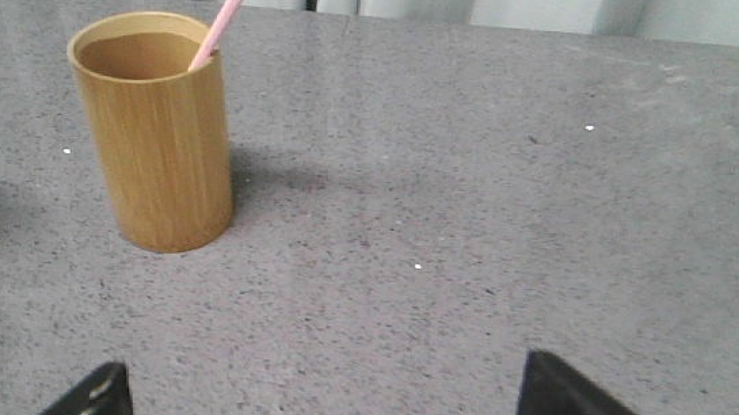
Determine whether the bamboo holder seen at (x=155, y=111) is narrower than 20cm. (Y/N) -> Y
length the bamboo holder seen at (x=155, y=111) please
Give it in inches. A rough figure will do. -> ~6in
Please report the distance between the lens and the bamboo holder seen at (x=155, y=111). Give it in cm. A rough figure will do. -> ~36cm
